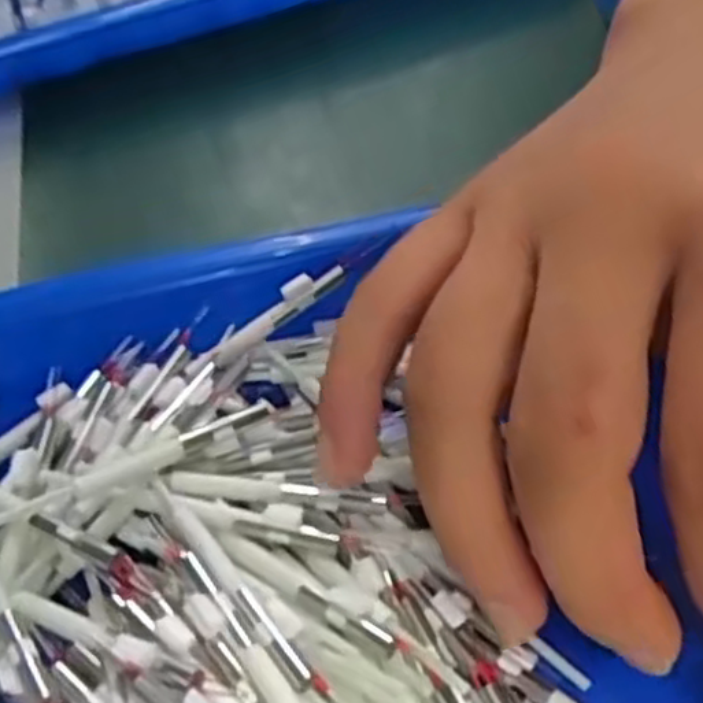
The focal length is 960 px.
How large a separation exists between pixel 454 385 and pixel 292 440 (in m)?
0.056

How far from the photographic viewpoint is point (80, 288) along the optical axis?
24.5 centimetres

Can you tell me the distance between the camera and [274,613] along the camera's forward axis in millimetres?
188

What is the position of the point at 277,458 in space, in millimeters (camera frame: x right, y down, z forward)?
(-17, 24, 223)

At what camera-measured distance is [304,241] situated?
0.836ft

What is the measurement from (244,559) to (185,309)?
0.237 ft

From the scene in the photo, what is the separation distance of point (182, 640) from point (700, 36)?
179mm

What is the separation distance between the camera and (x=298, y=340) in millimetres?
257

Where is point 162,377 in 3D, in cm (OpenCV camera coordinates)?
(-4.6, 0.6, 23.9)

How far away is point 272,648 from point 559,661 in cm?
6.5

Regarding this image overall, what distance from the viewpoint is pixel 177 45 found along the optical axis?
0.362 m

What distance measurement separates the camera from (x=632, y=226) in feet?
0.592

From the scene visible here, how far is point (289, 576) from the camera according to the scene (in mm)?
202

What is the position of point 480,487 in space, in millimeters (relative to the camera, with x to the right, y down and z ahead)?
(25, 26, 188)

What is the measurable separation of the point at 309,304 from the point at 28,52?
0.145 meters

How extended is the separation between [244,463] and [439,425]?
59 millimetres

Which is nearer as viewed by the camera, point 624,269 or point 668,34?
point 624,269

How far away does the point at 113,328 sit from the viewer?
0.247 metres

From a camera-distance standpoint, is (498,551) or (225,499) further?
(225,499)

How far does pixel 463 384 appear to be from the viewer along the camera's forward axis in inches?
7.21
